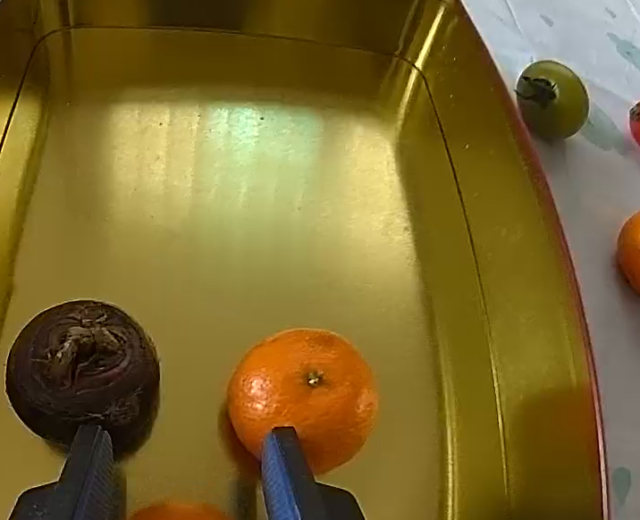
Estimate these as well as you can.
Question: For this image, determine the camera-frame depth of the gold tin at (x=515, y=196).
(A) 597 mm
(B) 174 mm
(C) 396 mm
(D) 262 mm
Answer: (B)

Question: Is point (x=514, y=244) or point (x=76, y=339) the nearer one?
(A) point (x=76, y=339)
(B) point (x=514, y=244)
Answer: (A)

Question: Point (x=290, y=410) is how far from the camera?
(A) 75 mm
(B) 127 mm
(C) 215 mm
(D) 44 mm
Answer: (B)

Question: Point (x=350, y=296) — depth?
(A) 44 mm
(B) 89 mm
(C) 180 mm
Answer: (C)

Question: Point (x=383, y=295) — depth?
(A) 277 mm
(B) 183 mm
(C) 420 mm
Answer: (B)

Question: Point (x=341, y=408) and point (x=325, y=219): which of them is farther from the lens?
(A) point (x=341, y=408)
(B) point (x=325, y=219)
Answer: (B)

